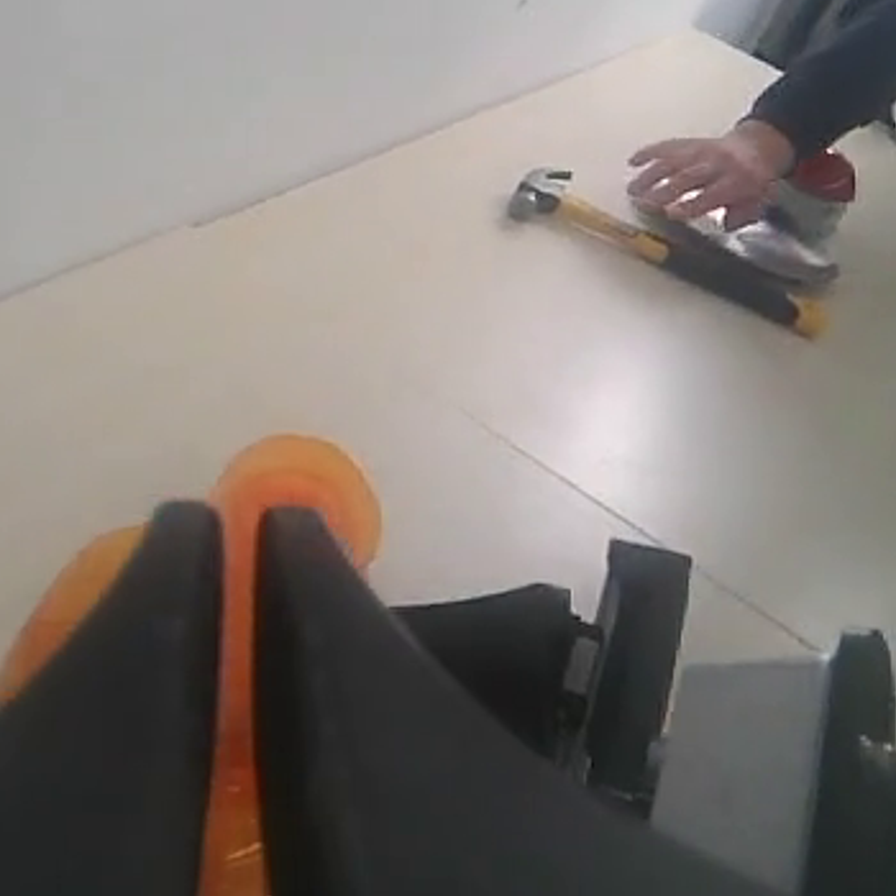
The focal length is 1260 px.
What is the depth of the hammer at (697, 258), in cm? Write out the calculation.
True size: about 26.6 cm
Endpoints: (517, 186), (824, 309)
Apparent size = sqrt((824 - 517)^2 + (309 - 186)^2) = 331 px
Depth = focal length * true size / apparent size = 1260 * 26.6 / 331 = 101.3 cm
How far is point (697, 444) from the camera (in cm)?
81.4
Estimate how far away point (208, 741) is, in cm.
8.9
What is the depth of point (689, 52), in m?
1.61
